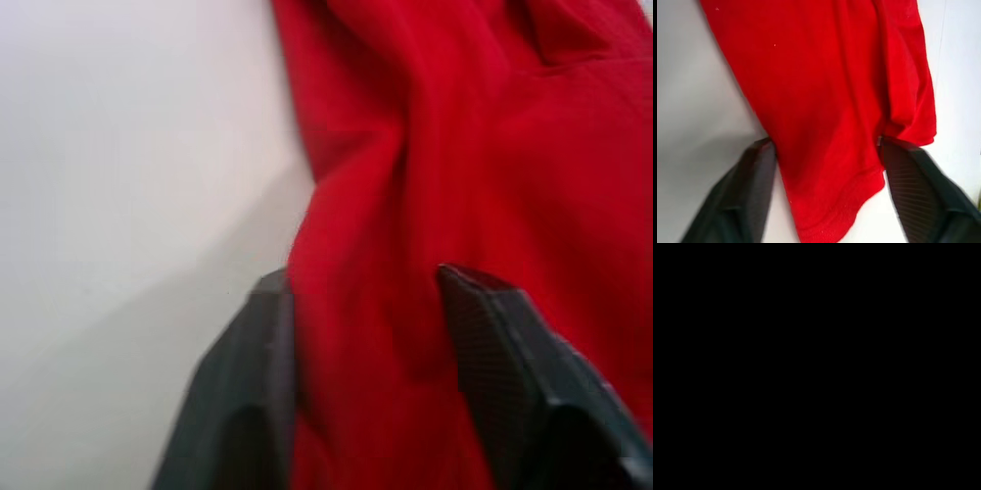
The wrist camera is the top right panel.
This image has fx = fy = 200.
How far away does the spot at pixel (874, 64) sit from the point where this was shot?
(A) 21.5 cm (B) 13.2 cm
(B)
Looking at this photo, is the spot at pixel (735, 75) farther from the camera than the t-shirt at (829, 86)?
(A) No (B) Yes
(A)
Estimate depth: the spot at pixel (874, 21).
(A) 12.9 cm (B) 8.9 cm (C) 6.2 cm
(A)
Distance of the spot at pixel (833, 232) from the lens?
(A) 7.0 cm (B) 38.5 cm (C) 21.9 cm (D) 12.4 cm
(D)
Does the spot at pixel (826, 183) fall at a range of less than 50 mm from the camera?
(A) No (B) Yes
(A)
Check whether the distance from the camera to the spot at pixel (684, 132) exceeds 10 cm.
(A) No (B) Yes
(A)
